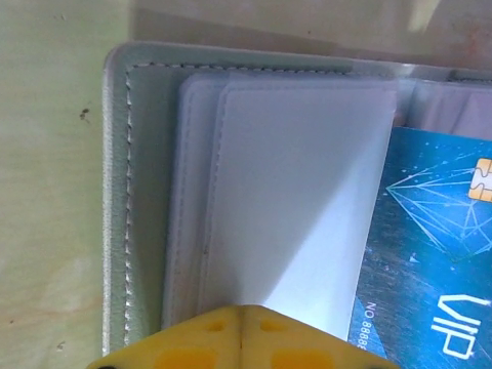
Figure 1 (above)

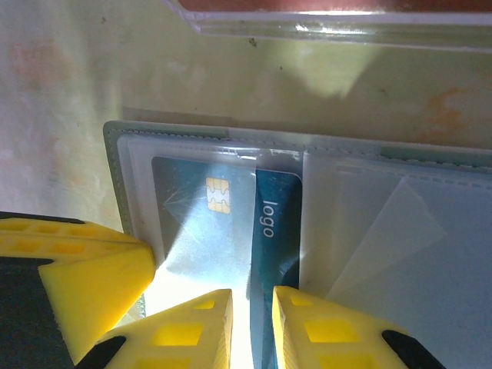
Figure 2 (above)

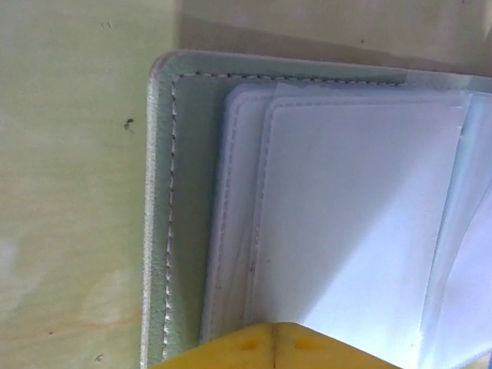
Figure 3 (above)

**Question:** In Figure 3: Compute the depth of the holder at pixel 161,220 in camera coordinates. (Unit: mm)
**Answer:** 78 millimetres or so.

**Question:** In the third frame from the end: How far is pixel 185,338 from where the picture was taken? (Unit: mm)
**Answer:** The camera is 74 millimetres from pixel 185,338.

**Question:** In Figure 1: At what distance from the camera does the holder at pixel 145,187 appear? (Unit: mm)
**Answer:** About 73 millimetres from the camera.

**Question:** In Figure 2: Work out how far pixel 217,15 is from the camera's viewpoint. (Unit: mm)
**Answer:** The depth is 83 millimetres.

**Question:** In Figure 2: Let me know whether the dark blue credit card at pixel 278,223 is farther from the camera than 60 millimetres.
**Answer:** Yes

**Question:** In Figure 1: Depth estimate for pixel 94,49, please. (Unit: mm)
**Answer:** It's about 65 millimetres away.

